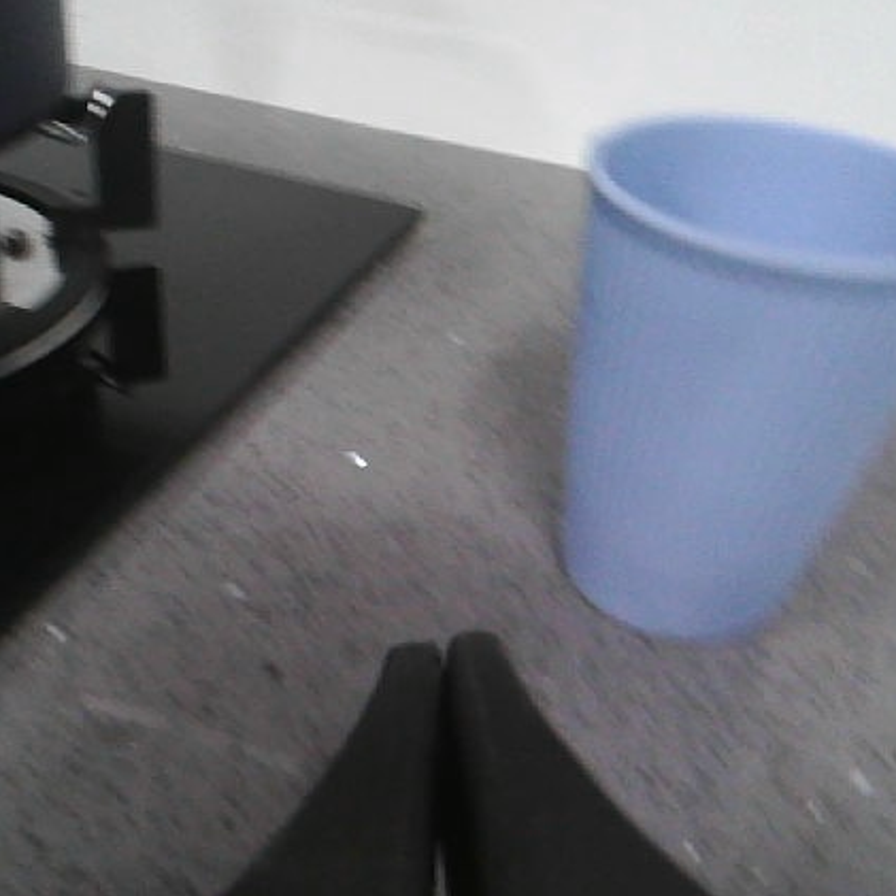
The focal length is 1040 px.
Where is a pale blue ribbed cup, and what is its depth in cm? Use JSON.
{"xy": [777, 273], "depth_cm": 17.8}
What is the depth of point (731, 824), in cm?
21.2
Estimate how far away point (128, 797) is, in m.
0.202
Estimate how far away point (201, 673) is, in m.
0.230
